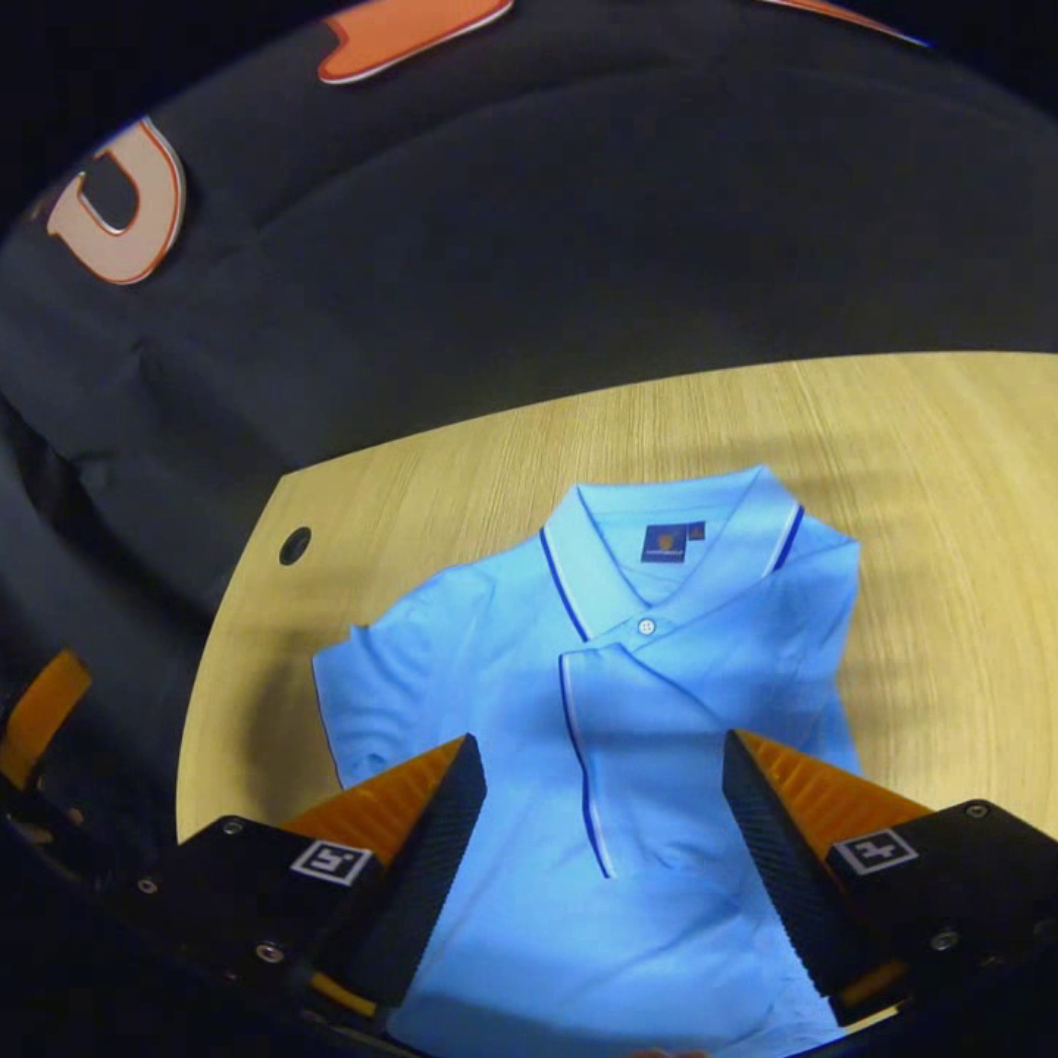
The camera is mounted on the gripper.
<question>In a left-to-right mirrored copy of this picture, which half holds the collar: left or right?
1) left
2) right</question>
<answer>1) left</answer>
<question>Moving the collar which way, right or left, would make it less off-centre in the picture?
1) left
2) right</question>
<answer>1) left</answer>
